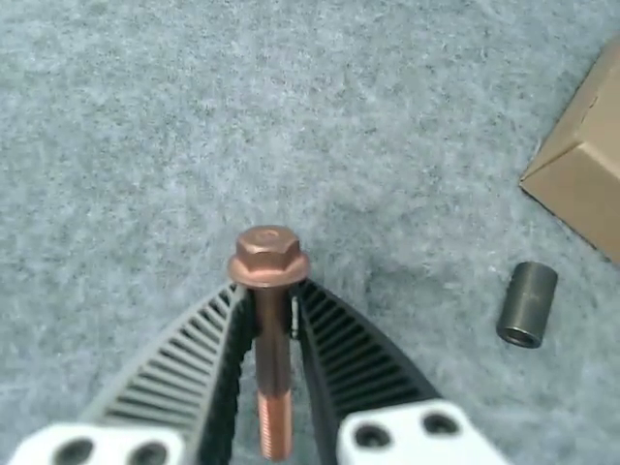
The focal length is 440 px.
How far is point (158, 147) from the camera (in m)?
0.203
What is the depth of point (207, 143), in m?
0.208
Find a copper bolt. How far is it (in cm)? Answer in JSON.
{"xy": [269, 321], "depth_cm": 12.0}
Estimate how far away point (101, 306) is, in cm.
17.0
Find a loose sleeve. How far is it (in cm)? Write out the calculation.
Position in the image: (528, 305)
Opposite edges: (515, 345), (539, 263)
Apparent size = sqrt((539 - 515)^2 + (345 - 263)^2) = 85 px
Actual size ≈ 3.9 cm
Distance from the camera = focal length * actual size / apparent size = 440 * 3.9 / 85 = 20.2 cm
